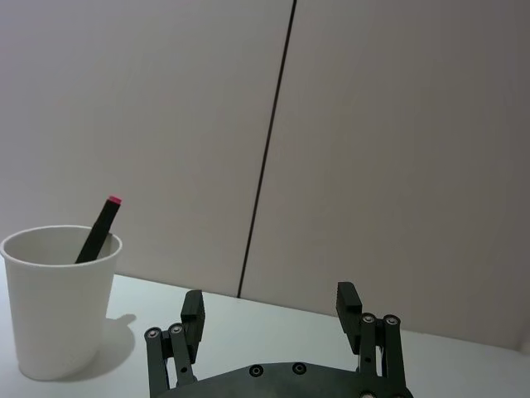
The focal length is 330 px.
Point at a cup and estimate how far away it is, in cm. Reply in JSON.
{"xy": [58, 296], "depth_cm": 25.5}
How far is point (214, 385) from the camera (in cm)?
9.6
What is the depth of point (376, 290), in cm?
47.0
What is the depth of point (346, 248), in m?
0.451
